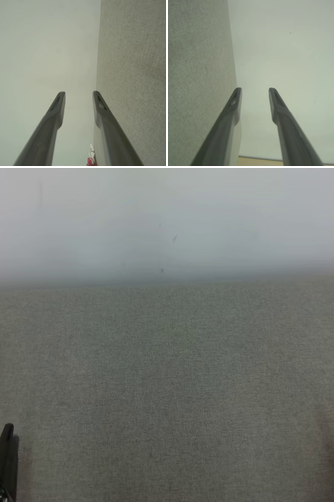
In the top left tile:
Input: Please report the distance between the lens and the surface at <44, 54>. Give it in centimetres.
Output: 57.2
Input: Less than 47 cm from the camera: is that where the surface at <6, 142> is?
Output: no
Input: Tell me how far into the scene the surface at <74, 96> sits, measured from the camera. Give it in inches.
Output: 24.7
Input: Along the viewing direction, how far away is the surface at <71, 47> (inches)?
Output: 22.8
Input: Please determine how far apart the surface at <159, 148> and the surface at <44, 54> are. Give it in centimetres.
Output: 57.1
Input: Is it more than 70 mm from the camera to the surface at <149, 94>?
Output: yes
